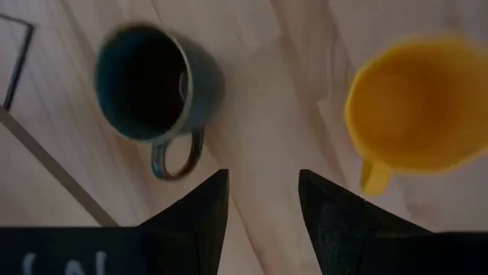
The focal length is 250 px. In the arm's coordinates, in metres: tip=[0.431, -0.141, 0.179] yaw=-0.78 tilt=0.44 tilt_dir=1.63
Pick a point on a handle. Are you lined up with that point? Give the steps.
Handle: pixel (377, 172)
Where the gripper would land: (308, 148)
Offset right in the image ≈ 0.057 m
Offset up in the image ≈ -0.007 m
Image right, in the arm's axes = (cos(yaw), sin(yaw)) = (cos(-0.78), sin(-0.78)) = (0.711, -0.703)
Image up, in the arm's axes = (-sin(yaw), cos(yaw)) = (0.703, 0.711)
Move = offset right × image right + offset up × image up = 0.057 × (0.711, -0.703) + (-0.007) × (0.703, 0.711) = (0.036, -0.045) m
New position = tip + move = (0.431, -0.141) + (0.036, -0.045) = (0.467, -0.186) m
Length of the move = √(0.036² + (-0.045)²) = 0.058 m
Lined up (within 0.02 m)? 0.058 ≥ 0.02, so no
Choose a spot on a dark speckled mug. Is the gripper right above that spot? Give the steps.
Dark speckled mug: pixel (160, 81)
Where the gripper would land: (308, 148)
Offset right in the image ≈ -0.162 m
Offset up in the image ≈ 0.077 m
Image right, in the arm's axes = (cos(yaw), sin(yaw)) = (cos(-0.78), sin(-0.78)) = (0.711, -0.703)
Image up, in the arm's axes = (-sin(yaw), cos(yaw)) = (0.703, 0.711)
Move = offset right × image right + offset up × image up = -0.162 × (0.711, -0.703) + 0.077 × (0.703, 0.711) = (-0.061, 0.169) m
New position = tip + move = (0.431, -0.141) + (-0.061, 0.169) = (0.370, 0.028) m
Length of the move = √((-0.061)² + 0.169²) = 0.180 m
Lined up (within 0.02 m)? 0.180 ≥ 0.02, so no
